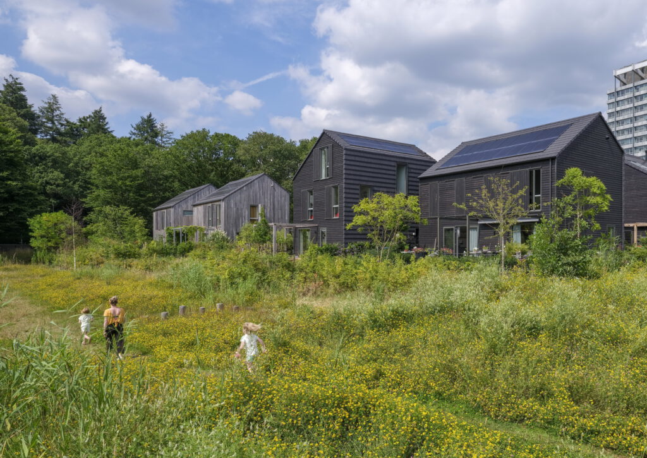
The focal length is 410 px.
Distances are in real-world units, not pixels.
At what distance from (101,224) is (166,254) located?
36.0ft

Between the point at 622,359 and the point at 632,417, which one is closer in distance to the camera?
the point at 632,417

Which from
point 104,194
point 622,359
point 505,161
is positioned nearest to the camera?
point 622,359

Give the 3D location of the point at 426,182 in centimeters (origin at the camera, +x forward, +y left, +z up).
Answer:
(2767, -701, 317)

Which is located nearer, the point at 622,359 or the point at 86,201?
the point at 622,359

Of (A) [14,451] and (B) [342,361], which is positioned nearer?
(A) [14,451]

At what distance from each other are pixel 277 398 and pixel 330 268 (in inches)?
376

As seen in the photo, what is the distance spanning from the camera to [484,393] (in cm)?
593

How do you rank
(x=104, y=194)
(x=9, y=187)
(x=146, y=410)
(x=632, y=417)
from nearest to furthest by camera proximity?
1. (x=146, y=410)
2. (x=632, y=417)
3. (x=9, y=187)
4. (x=104, y=194)

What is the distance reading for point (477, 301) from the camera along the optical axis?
9625 millimetres

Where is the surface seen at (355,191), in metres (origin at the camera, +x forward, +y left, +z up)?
(26.33, -2.06, 2.45)

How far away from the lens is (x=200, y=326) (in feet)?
32.7

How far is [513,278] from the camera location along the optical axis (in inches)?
485

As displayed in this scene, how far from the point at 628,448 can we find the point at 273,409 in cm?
421

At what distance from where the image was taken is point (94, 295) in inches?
551

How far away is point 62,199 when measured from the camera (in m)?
49.7

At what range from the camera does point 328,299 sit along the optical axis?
12.9 m

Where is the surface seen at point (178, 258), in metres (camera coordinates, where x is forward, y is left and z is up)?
(23.88, 8.49, -1.74)

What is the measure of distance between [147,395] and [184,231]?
1377 inches

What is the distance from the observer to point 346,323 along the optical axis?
948 centimetres

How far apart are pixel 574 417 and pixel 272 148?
47.3 meters

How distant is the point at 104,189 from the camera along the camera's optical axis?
49125 mm

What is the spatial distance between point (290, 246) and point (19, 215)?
2443 centimetres
